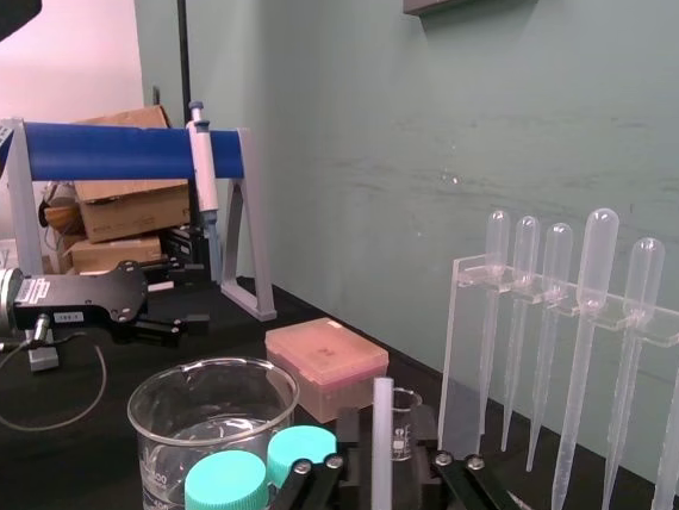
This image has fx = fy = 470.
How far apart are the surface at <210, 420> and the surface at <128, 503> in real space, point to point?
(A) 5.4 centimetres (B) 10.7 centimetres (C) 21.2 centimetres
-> (B)
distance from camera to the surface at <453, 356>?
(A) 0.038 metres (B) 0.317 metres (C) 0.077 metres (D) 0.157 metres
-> (B)
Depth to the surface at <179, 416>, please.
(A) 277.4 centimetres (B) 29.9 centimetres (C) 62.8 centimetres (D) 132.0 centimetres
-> (B)
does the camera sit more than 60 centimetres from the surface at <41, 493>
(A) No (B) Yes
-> (A)
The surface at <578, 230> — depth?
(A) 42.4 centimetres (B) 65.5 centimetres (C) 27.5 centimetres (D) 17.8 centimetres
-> (B)
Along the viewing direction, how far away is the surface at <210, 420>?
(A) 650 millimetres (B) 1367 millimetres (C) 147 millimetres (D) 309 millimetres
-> (D)
